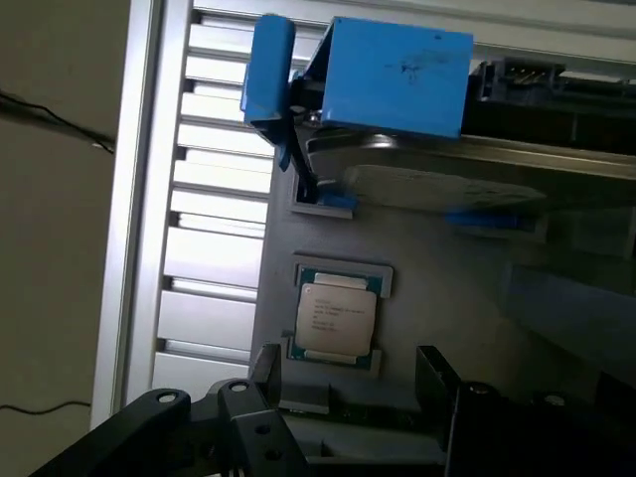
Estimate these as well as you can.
Camera distance of the point at column 564, row 117? Use millimetres.
=> 75
Camera distance of the point at column 393, row 324? Use millimetres.
=> 228
Camera distance of the cpu at column 339, row 318? Use millimetres.
=> 214
Camera distance of the point at column 125, row 402? Use millimetres.
=> 245
Camera distance of the point at column 187, row 56? Use millimetres.
=> 229
Camera distance of the point at column 107, row 190? Use millimetres.
=> 1066
how far the cpu at column 339, row 318 from the point at column 107, row 190
Use millimetres.
=> 1052
